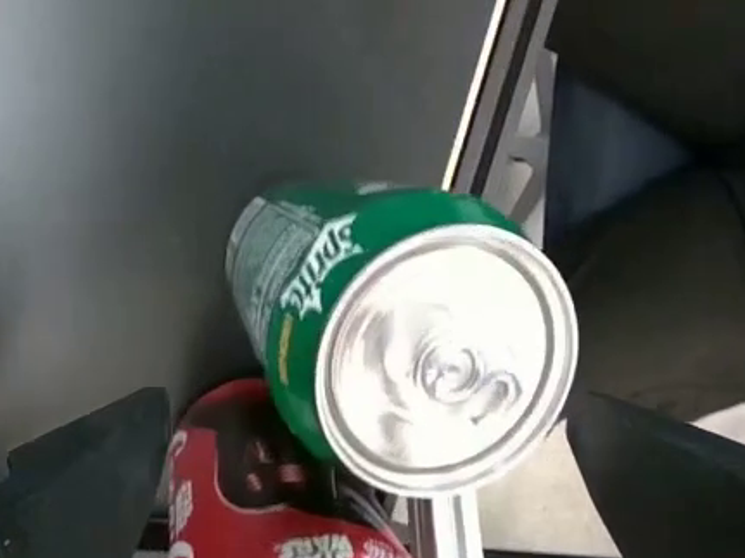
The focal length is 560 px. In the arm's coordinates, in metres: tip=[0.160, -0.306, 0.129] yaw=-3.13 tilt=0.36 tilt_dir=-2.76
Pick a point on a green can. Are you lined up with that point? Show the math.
Green can: at (405, 303)
Going straight down, the gripper lands at: (368, 414)
Gap right in the picture ≈ 0.006 m
Gap up in the picture ≈ 0.022 m
Picture right, in the arm's axes = (cos(yaw), sin(yaw)) = (cos(-3.13), sin(-3.13)) = (-1.000, -0.012)
Picture up, in the arm's axes = (-sin(yaw), cos(yaw)) = (0.012, -1.000)
Move = gap right × picture right + gap up × picture up = 0.006 × (-1.000, -0.012) + 0.022 × (0.012, -1.000) = (-0.006, -0.022) m
Target = tip + move = (0.160, -0.306) + (-0.006, -0.022) = (0.154, -0.328) m
Distance to move = √((-0.006)² + (-0.022)²) = 0.023 m
Lined up (within 0.02 m)? 0.023 ≥ 0.02, so no
